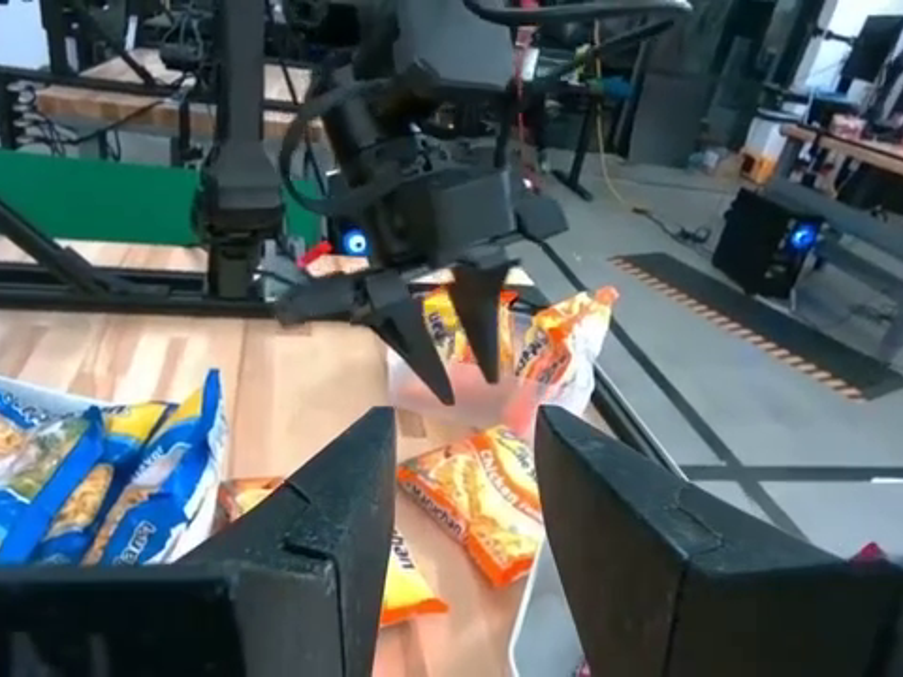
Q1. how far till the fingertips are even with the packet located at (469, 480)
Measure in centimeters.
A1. About 29.4cm

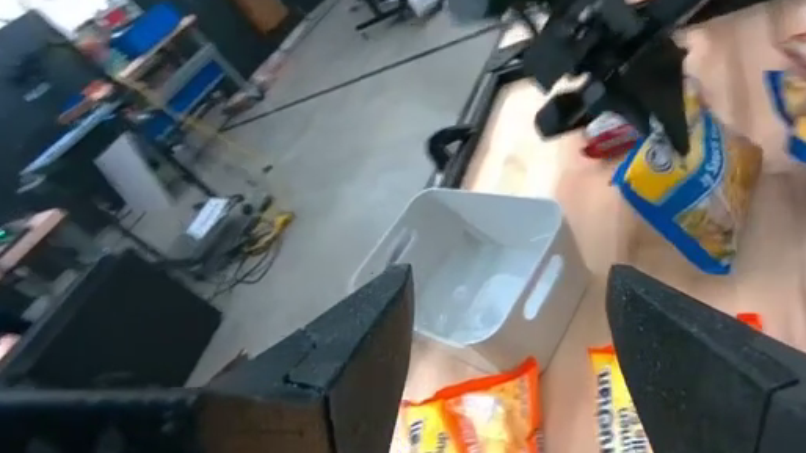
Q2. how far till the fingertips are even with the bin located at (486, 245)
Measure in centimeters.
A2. About 39.7cm

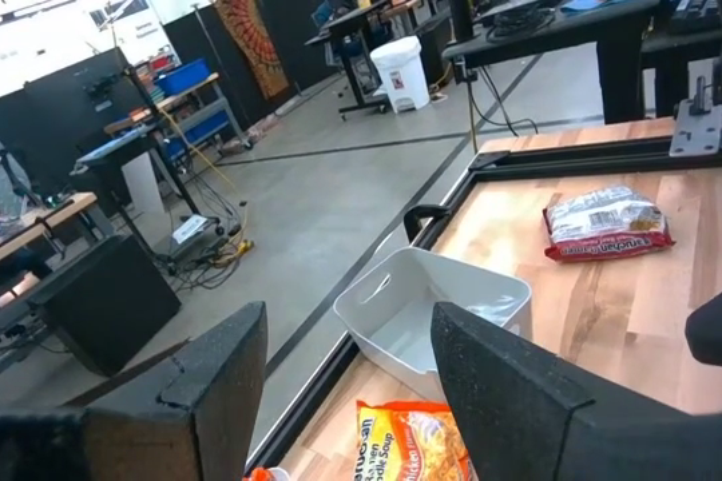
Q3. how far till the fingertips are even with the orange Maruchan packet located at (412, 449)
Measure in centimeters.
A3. About 20.5cm

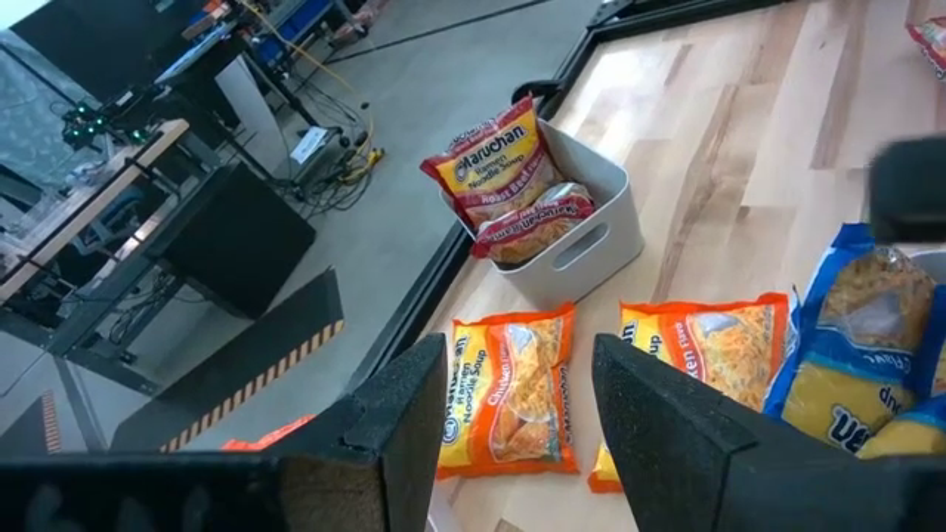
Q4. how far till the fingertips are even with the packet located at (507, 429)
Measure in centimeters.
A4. About 20.2cm

